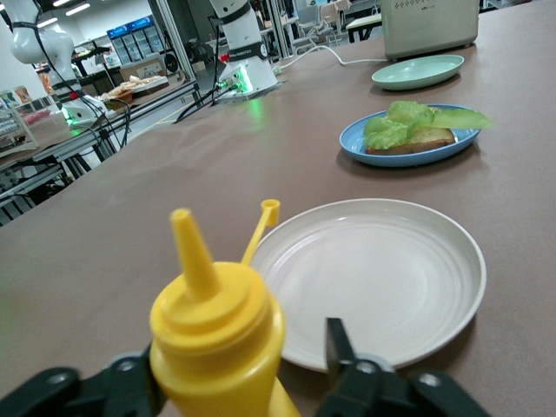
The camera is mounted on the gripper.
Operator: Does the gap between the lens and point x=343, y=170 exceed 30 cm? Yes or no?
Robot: yes
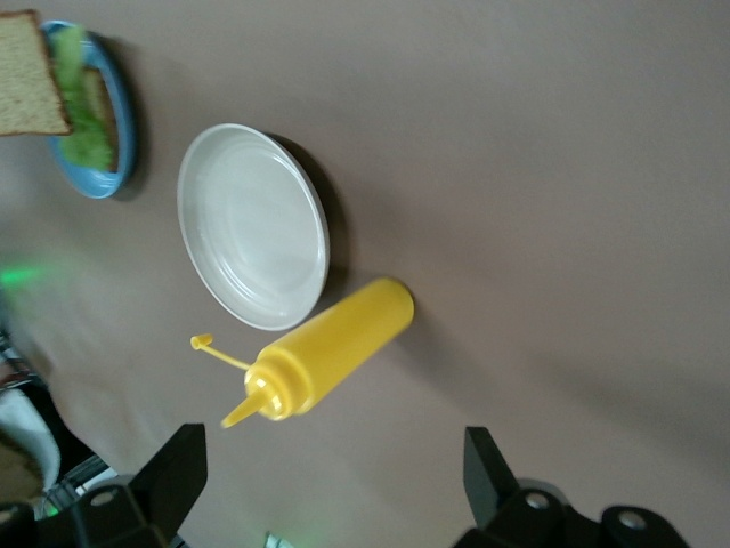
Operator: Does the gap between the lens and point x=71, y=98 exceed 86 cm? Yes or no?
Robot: no
